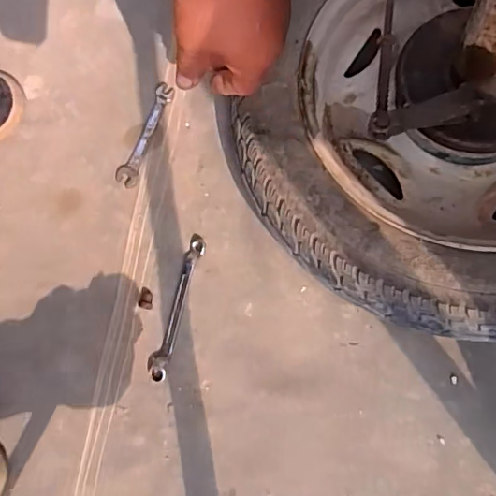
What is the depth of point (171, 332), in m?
0.512
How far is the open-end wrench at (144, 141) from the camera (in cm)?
56.2
